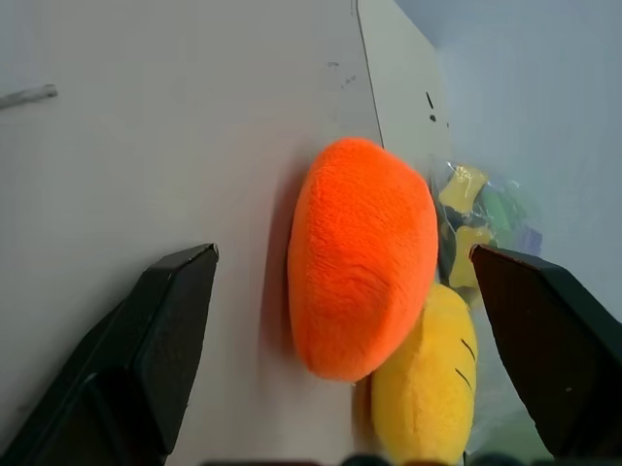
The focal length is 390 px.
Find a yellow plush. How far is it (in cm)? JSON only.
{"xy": [424, 385], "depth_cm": 17.8}
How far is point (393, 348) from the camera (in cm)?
13.0
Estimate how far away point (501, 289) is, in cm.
8.9
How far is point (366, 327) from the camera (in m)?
0.120
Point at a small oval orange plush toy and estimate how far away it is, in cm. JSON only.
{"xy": [362, 257], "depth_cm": 12.0}
